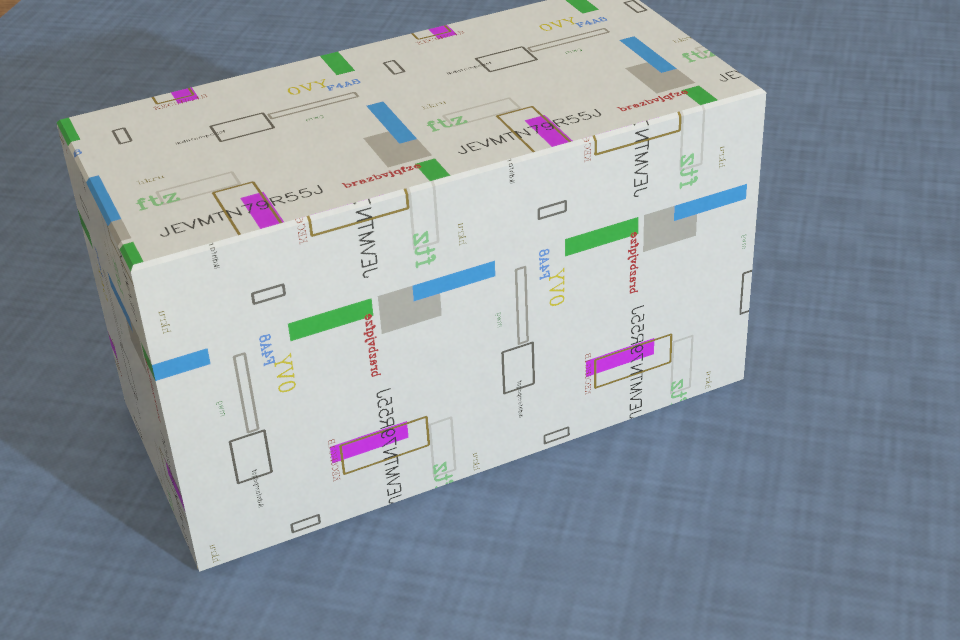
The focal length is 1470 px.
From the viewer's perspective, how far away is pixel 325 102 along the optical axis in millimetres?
306

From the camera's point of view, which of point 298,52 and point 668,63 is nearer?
point 668,63

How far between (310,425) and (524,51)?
94mm

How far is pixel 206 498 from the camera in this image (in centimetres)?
29.6

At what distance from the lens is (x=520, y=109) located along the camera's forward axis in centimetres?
30.0

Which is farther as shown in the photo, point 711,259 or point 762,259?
point 762,259

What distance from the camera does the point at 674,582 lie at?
298 mm

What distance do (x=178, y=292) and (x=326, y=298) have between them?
0.097ft

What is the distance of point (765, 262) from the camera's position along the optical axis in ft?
1.271

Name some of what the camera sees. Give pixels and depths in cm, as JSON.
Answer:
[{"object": "box", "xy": [417, 258], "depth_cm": 28.6}]

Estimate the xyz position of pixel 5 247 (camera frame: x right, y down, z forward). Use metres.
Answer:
(-0.133, -0.020, 0.410)

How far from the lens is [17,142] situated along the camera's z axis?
45.8 cm

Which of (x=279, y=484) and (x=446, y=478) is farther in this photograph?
(x=446, y=478)

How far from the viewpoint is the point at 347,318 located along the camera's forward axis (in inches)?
11.29

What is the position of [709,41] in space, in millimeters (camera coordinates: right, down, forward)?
(77, -93, 492)

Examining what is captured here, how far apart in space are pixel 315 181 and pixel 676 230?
0.263ft

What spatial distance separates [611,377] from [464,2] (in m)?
0.238

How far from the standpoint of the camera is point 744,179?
313mm
